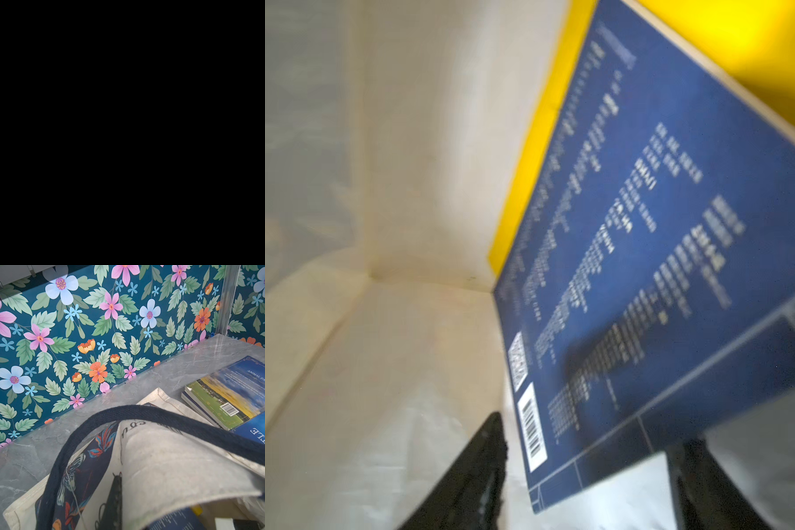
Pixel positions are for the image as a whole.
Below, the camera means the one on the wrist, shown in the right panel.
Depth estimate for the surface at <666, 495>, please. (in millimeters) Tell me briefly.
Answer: In this image, the depth of the surface at <666, 495> is roughly 69 mm.
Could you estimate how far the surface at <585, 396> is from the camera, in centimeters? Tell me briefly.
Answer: The depth of the surface at <585, 396> is 11.5 cm.
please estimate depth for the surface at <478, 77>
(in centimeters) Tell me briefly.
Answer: The range from the camera to the surface at <478, 77> is 17.8 cm.
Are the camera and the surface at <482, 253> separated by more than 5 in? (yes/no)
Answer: yes
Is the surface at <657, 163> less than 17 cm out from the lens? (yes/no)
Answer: yes
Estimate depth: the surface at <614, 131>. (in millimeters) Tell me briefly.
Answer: Along the camera's viewing axis, the surface at <614, 131> is 107 mm out.
